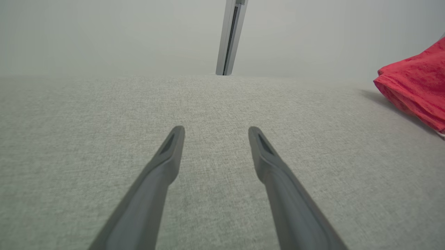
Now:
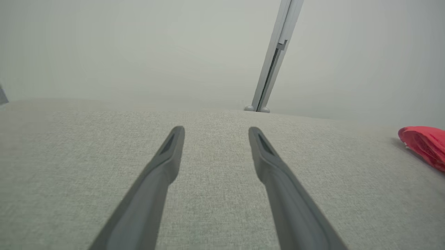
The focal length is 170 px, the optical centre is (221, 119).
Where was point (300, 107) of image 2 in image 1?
[267, 71]
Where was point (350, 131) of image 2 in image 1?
[319, 86]
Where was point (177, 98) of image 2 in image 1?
[125, 72]
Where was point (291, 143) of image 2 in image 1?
[252, 102]
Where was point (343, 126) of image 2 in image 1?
[311, 81]
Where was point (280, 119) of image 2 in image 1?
[242, 79]
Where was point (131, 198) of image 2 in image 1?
on the gripper
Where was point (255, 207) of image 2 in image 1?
[200, 188]
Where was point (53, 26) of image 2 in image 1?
out of view
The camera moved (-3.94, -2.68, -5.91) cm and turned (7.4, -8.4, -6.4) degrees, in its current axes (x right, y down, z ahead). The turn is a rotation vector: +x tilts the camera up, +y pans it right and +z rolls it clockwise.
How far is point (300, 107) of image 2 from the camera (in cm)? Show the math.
In image 1: (267, 71)
Lens distortion: small
Corrected for the turn = (267, 71) rotated by (-7.4, 8.4, 6.4) degrees = (298, 99)
Shift in y = 99 - 107 = -8 px, too small to triangulate
Depth by eye ≈ 72.7 cm
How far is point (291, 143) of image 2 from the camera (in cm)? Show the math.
In image 1: (252, 102)
Lens distortion: small
Corrected for the turn = (252, 102) rotated by (-7.4, 8.4, 6.4) degrees = (279, 129)
Shift in y = 129 - 143 = -14 px
Pixels from centre = 129 - 119 = 10 px
Depth = (focal length * move down - pixels from centre * move ahead) / shift = (170 * (-2.68) - 10 * (-5.91)) / (-14) = (-455.6 - (-59.1)) / (-14) = -396.5 / (-14) = 28.3 cm
